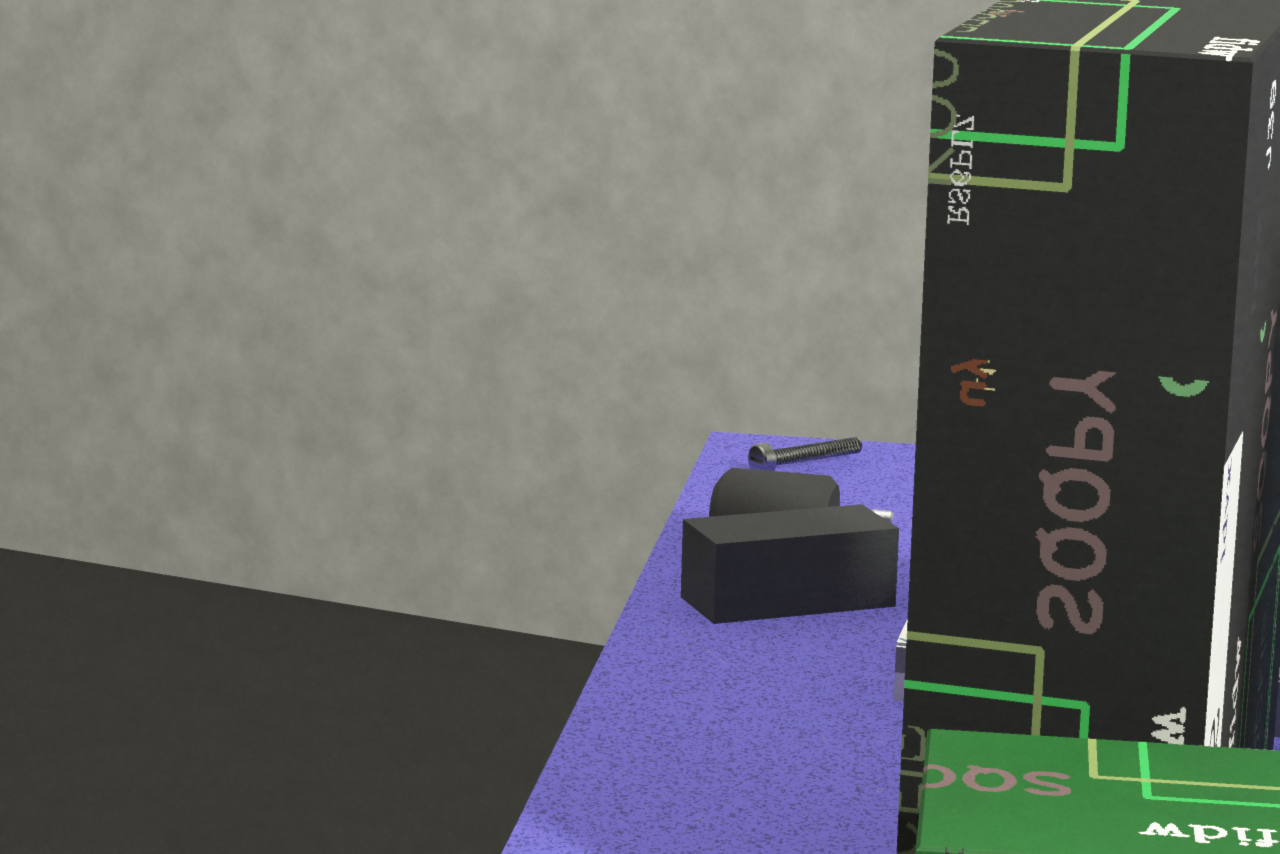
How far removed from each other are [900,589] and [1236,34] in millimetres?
370

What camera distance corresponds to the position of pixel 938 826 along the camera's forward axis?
0.626 metres

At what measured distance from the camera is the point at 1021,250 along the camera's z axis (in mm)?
680

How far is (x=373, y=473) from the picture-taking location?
3878 millimetres

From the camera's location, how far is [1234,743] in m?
0.755

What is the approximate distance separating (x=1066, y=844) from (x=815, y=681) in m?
0.328

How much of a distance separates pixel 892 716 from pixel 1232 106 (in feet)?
0.985

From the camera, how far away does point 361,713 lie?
3.565m

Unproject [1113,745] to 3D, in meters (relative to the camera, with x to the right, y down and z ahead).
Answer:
(0.096, 0.065, 0.671)

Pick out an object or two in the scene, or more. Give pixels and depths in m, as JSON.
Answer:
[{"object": "bolt", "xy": [800, 453], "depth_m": 1.162}]

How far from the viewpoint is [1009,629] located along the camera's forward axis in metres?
0.700

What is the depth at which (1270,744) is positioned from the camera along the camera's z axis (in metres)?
0.845

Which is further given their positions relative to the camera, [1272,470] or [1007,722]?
[1272,470]

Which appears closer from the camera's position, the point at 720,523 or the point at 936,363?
the point at 936,363

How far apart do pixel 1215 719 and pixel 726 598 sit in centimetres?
30.1

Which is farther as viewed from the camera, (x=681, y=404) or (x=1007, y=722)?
(x=681, y=404)

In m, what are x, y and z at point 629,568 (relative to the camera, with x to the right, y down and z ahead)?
(-0.012, 0.161, 3.770)

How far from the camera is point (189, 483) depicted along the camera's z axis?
3.984 m
